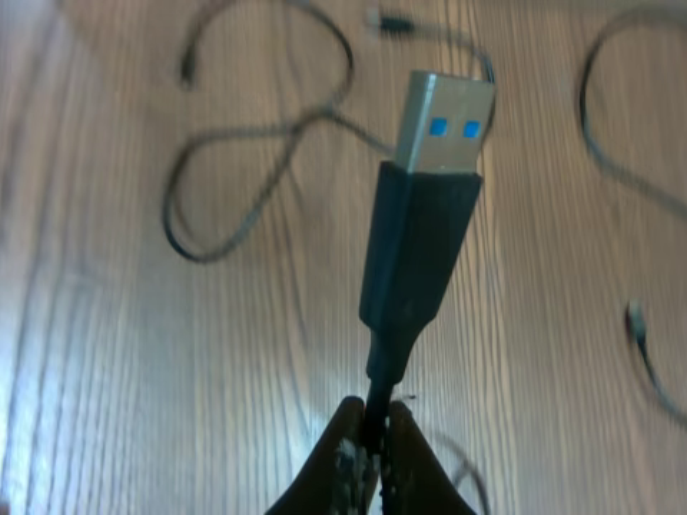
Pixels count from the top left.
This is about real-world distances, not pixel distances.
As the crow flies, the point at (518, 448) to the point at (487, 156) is 245 mm.
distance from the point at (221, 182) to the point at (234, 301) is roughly 91 mm
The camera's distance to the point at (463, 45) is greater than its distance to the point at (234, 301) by 59 mm.
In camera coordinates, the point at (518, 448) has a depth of 362 mm.
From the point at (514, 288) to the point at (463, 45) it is 223 mm.
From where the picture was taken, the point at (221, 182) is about 363 mm away.
